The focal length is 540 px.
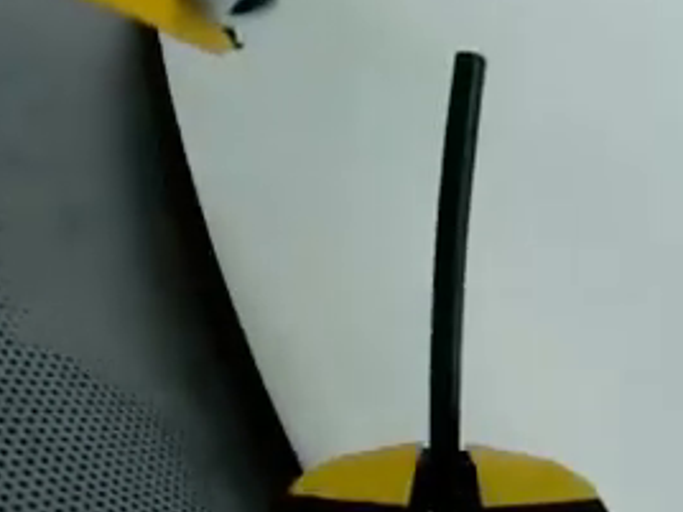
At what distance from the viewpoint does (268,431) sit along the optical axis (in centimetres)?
19.7

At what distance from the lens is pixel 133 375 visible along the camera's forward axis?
201 millimetres

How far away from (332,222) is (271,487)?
0.108 meters

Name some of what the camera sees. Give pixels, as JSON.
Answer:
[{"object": "black cable", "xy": [452, 258]}]

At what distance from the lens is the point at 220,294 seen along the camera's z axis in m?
0.219

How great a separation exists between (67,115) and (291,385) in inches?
6.89

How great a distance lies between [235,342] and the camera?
0.211 metres

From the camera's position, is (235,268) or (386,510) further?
(235,268)

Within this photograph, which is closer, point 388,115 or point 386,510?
point 386,510

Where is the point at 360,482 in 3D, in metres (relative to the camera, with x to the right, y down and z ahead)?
(0.002, 0.041, 0.092)

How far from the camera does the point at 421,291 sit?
8.26 inches

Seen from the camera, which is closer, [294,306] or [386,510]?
[386,510]

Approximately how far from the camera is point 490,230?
8.62 inches

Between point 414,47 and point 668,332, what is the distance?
7.24 inches

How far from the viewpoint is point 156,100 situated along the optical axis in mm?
250

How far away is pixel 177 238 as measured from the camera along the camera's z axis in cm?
22.5

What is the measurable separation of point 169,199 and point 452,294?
0.529ft

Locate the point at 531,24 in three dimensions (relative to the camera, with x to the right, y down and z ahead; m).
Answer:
(0.101, -0.128, 0.262)
